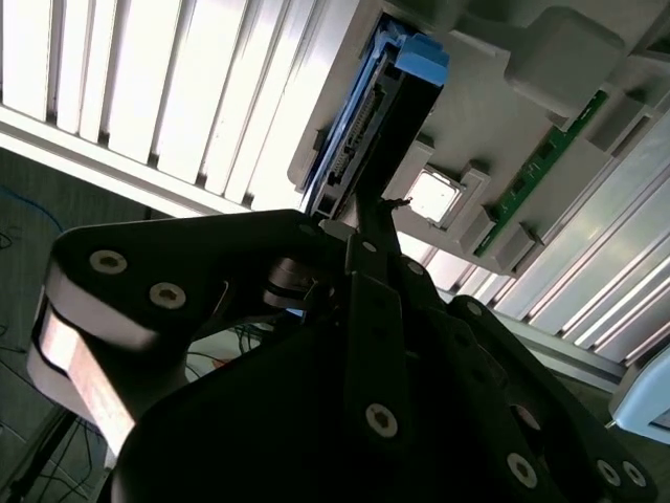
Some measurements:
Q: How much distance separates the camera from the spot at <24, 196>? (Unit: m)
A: 1.325m
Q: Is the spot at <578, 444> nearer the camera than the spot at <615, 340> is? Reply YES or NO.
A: YES
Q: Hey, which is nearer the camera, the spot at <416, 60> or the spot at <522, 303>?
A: the spot at <416, 60>
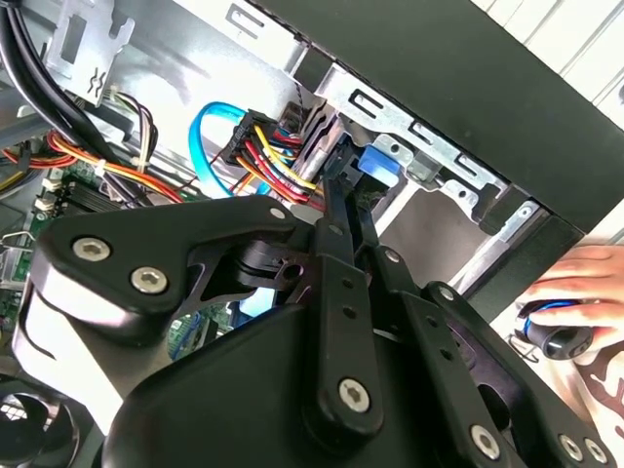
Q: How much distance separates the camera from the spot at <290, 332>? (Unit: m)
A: 0.080m
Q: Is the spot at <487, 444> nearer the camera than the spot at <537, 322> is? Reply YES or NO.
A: YES
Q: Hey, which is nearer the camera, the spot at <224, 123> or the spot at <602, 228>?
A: the spot at <224, 123>
